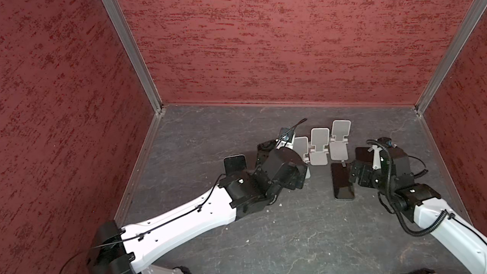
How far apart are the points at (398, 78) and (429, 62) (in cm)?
12.4
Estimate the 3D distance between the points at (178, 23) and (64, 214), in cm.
67.6
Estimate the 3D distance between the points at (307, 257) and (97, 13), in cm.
99.6
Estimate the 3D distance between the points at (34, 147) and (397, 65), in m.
1.179
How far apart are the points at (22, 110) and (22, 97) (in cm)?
2.9
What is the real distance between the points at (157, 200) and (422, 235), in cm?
81.0
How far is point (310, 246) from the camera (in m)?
0.854
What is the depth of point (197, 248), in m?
0.848
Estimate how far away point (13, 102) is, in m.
0.584
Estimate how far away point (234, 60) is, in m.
1.077
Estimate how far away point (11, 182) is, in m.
0.578
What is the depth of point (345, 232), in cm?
88.2
